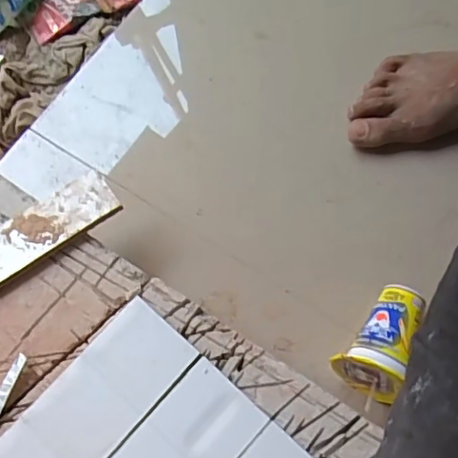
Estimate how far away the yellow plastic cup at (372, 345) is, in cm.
47.1
